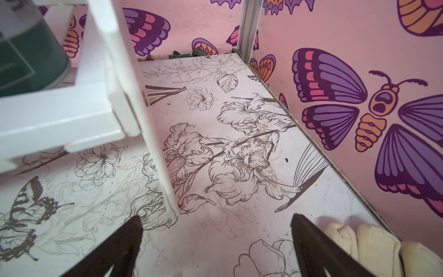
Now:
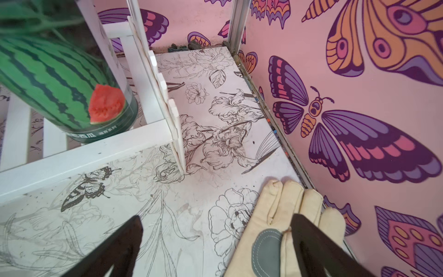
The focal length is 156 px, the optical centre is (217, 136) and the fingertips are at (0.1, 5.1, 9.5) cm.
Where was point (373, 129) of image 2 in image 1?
out of view
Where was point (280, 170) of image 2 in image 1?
[339, 205]
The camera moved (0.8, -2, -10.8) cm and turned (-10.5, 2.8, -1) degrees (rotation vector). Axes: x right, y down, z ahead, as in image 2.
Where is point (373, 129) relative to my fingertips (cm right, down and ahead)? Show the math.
In image 1: out of view, so can't triangulate
Depth by eye ~ 22.3 cm
Right of the camera = (x - centre x) * depth / focal length = (373 - 217) * 22.3 / 156 = 22.3 cm
Down from the camera = (y - centre y) * depth / focal length = (129 - 136) * 22.3 / 156 = -1.0 cm
From the fingertips = (right, down, depth) - fingertips = (22.3, -1.0, 22.3) - (0.1, 5.1, 9.5) = (22.2, -6.1, 12.8) cm
Between the fingers? no
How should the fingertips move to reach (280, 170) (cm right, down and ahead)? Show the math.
In image 1: (339, 205)
Lens distortion: small
Without the rotation = (339, 205) rotated by (10.5, -2.8, 1) degrees = (320, 173)
Parallax in x = 320 - 280 = 40 px
Pixels from centre = 320 - 217 = 103 px
Depth = (focal length * move right - pixels from centre * move ahead) / parallax = (156 * 0.8 - 103 * (-10.8)) / 40 = (124.8 - (-1112.4)) / 40 = 1237.2 / 40 = 30.9 cm
Right of the camera ~ 12.5 cm
Down from the camera ~ 6.4 cm
From the fingertips = (right, down, depth) - fingertips = (12.5, 6.4, 30.9) - (0.1, 5.1, 9.5) = (12.4, 1.3, 21.4) cm
Between the fingers? no
